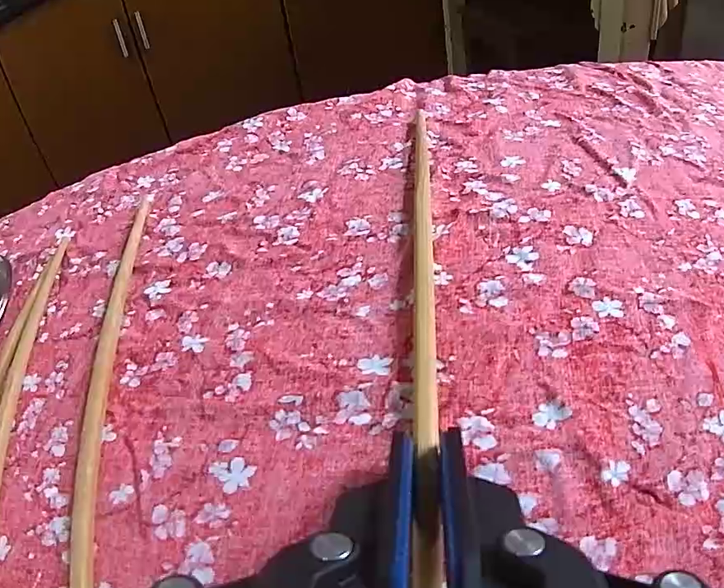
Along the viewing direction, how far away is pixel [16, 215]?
Around 26.7 centimetres.
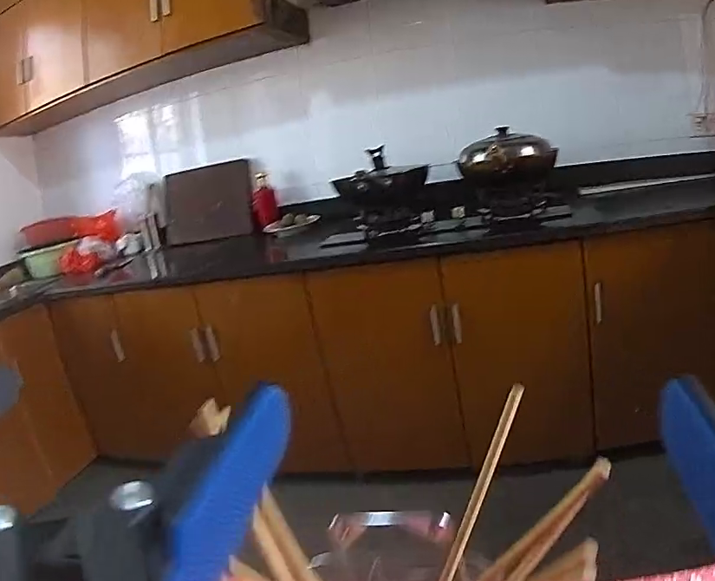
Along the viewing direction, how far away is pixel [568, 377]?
Around 133.2 centimetres.
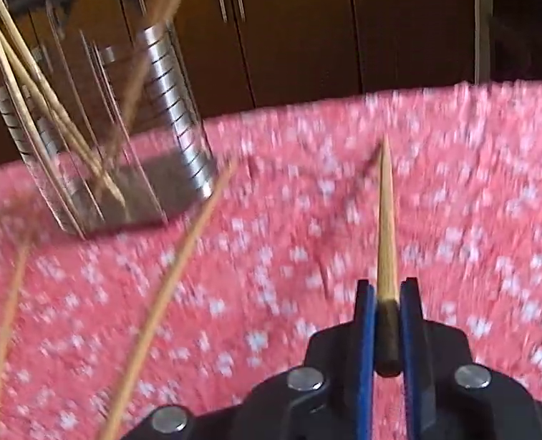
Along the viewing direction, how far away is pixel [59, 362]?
Around 23.6 centimetres.
